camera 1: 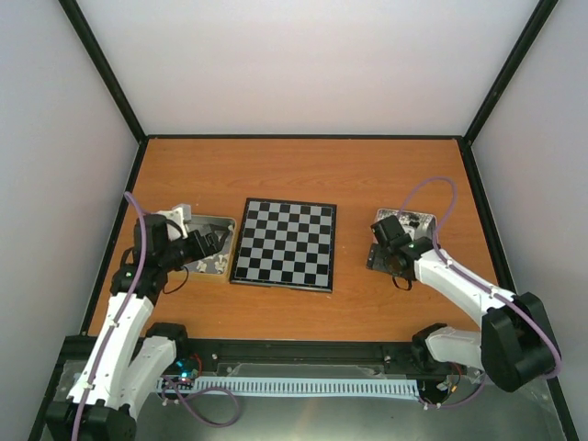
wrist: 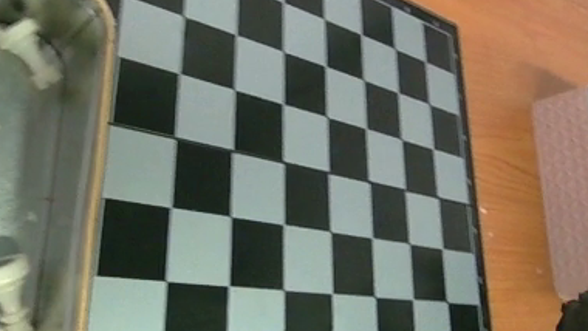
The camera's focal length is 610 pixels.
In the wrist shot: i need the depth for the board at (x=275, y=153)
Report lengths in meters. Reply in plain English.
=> The camera is separated from the board at (x=275, y=153) by 0.313 m.
